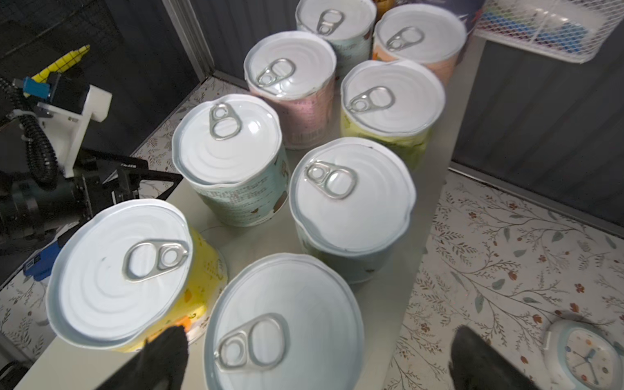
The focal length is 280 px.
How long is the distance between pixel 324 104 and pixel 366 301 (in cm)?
14.6

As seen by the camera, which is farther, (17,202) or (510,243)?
(510,243)

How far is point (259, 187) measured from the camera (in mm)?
187

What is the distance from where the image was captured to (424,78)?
0.206 metres

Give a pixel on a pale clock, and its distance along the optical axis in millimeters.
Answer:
(582,358), 438 millimeters

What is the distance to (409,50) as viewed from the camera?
0.220 meters

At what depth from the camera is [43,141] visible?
256 millimetres

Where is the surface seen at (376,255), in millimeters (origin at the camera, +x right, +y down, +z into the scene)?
(37, 32, 156)

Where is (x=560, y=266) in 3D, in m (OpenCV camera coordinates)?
(0.489, 0.130, 0.529)

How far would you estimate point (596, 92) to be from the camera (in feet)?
1.357

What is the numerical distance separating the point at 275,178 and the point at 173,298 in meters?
0.091

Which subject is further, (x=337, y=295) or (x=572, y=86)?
(x=572, y=86)

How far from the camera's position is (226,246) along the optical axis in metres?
0.220

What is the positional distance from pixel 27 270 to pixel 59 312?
0.642 metres

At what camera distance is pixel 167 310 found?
0.142 metres

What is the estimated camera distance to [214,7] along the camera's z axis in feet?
2.232

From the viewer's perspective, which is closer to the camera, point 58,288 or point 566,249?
point 58,288

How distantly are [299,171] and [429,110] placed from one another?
0.102 metres
